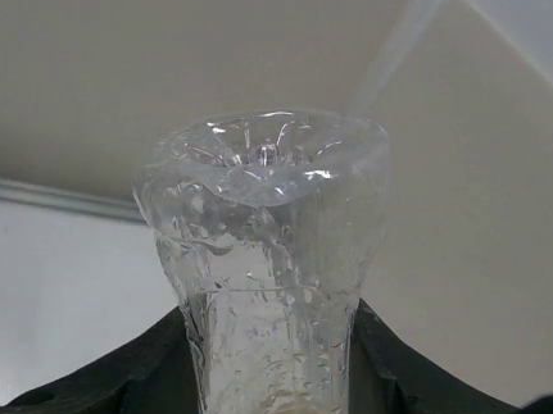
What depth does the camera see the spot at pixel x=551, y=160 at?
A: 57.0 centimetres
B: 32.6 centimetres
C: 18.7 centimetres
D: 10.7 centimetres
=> A
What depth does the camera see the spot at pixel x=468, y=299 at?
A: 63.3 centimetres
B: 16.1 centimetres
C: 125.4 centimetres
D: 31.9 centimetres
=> A
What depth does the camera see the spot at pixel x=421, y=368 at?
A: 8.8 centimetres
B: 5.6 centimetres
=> A
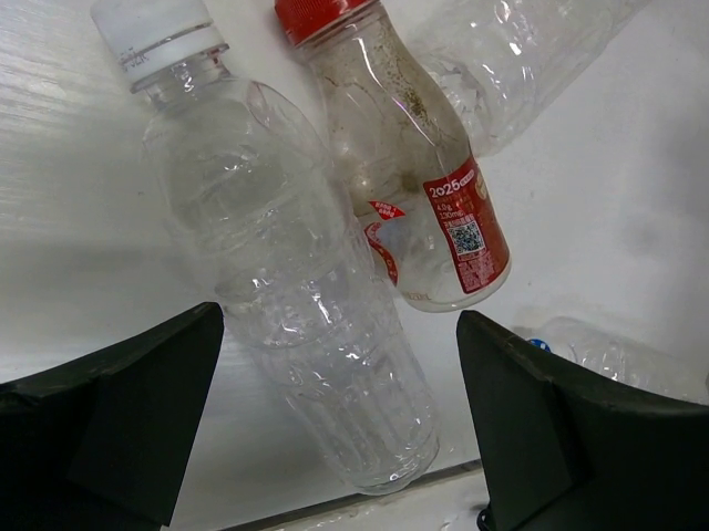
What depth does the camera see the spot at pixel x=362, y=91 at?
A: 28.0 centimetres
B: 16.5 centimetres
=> B
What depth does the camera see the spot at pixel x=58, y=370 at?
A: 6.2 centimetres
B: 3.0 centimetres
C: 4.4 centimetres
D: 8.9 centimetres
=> D
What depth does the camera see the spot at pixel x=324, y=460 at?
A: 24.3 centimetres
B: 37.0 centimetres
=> A
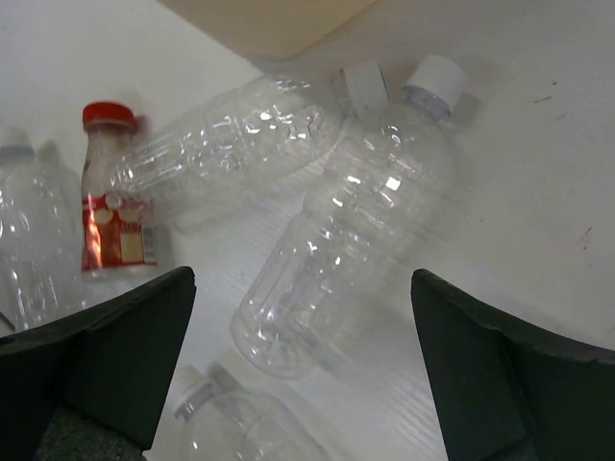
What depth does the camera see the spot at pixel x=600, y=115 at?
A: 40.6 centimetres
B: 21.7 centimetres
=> B
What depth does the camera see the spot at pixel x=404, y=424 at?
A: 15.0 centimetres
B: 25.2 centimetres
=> B
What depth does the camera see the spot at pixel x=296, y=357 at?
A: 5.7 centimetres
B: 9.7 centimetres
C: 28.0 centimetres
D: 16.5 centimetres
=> C
